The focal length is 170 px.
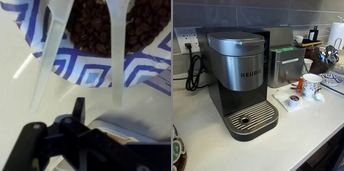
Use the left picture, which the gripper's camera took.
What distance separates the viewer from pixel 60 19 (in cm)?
13.8

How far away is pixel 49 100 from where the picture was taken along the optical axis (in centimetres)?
22.8

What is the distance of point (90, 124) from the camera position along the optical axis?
0.25 metres

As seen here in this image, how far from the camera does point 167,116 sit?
259mm

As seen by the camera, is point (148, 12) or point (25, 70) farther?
point (25, 70)

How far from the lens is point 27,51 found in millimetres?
184

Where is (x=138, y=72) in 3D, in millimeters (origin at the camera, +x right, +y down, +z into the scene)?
(50, -13, 162)

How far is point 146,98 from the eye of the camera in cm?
23.2

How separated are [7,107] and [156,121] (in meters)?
0.21

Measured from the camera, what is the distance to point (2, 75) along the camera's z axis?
20.2 centimetres

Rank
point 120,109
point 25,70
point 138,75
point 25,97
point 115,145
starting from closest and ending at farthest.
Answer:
point 115,145
point 138,75
point 25,70
point 25,97
point 120,109

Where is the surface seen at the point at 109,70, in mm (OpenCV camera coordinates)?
(24, -15, 170)

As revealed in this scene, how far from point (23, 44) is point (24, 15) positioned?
53 mm

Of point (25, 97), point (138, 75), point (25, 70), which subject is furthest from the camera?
point (25, 97)

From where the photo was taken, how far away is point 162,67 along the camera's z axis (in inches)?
6.14

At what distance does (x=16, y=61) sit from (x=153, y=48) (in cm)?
14.0

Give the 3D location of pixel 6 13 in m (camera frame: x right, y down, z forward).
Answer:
(-0.070, -0.064, 0.161)

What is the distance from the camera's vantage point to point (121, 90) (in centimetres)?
16.9

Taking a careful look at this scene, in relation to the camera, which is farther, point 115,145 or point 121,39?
point 121,39

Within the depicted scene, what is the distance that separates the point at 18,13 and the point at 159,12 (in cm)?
11.2

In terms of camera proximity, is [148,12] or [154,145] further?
[148,12]

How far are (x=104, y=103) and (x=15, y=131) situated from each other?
13.9cm
